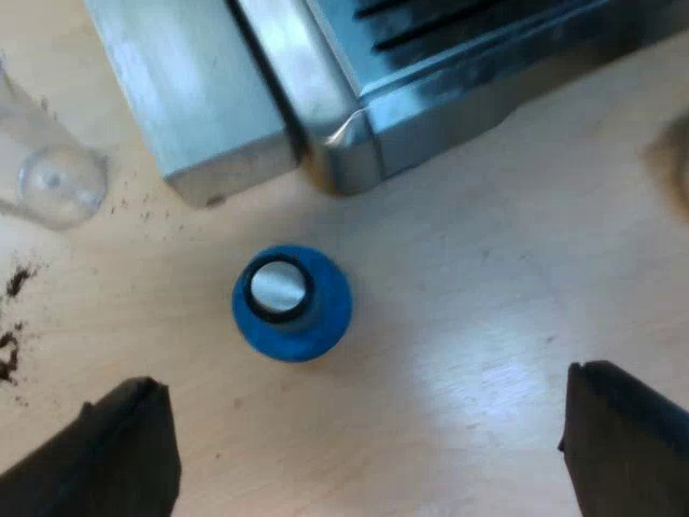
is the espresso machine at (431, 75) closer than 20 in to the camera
yes
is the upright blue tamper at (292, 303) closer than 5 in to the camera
no
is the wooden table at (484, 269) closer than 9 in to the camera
no
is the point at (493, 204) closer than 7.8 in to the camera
no
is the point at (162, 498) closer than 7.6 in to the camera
yes
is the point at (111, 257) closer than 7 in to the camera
no
